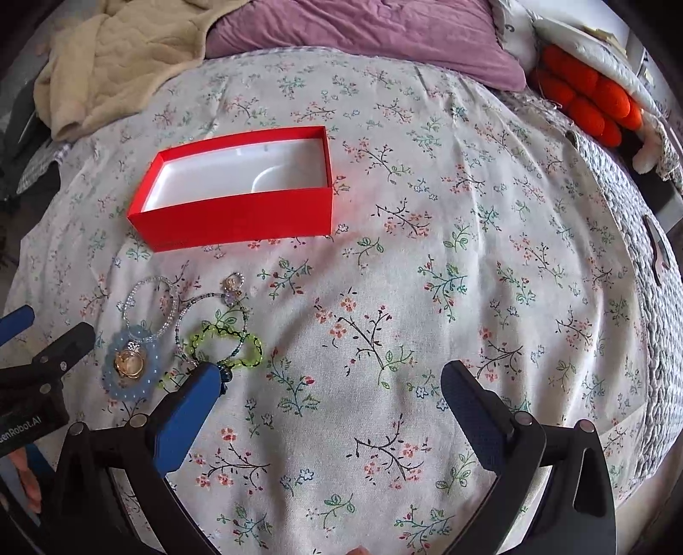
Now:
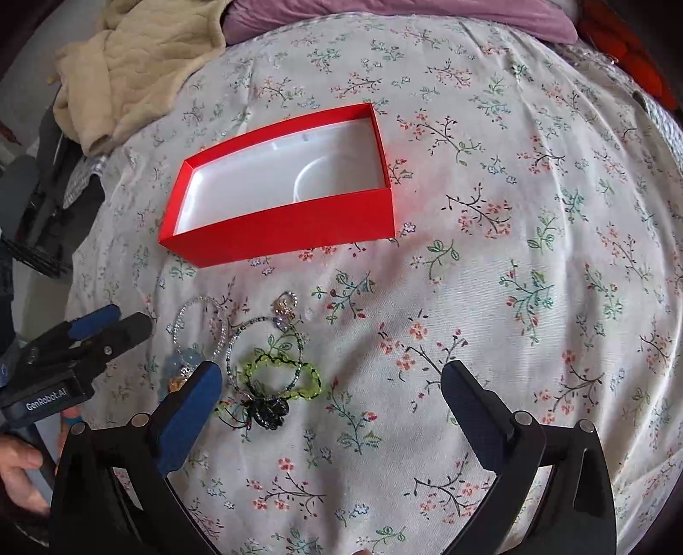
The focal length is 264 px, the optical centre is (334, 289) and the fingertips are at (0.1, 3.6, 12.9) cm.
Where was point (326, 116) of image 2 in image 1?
[286, 133]
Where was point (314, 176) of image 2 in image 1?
[269, 180]
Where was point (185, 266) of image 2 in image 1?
[141, 249]
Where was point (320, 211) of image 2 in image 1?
[272, 202]
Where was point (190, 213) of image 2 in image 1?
[157, 197]
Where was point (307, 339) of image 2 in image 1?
[251, 313]
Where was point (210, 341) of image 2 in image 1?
[158, 317]
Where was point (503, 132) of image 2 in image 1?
[432, 161]
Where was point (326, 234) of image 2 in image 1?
[274, 226]
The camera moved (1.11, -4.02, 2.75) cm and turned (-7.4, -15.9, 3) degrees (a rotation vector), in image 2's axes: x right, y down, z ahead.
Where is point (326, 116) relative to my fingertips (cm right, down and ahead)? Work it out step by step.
Same point in image 1: (286, 133)
Lens distortion: large, but it mostly cancels out here
Corrected for the turn = (286, 133) rotated by (7.4, 15.9, -3) degrees = (349, 87)
Disparity in y = 87 − 116 = -29 px
Pixels from centre = 87 − 289 = -202 px
Depth = (focal length × move down − pixels from centre × move ahead) / disparity = (264 × (-4.02) − (-202) × 2.75) / (-29) = (-1061.28 − (-555.5)) / (-29) = -505.78 / (-29) = 17.4 cm
Right of the camera ≈ -0.6 cm
Down from the camera ≈ -13.5 cm
Offset = (right, down, depth) − fingertips = (-0.6, -13.5, 17.4) − (0.1, 3.6, 12.9) = (-0.7, -17.1, 4.5) cm
Between the fingers? no
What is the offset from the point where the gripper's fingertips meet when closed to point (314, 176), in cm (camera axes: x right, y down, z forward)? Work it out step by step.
Same point in image 1: (269, 180)
Lens distortion: too large to triangulate
Estimated depth ≈ 17.8 cm
Right of the camera ≈ -1.4 cm
Down from the camera ≈ -8.1 cm
Offset = (right, down, depth) − fingertips = (-1.4, -8.1, 17.8) − (0.1, 3.6, 12.9) = (-1.5, -11.7, 4.9) cm
Between the fingers? no
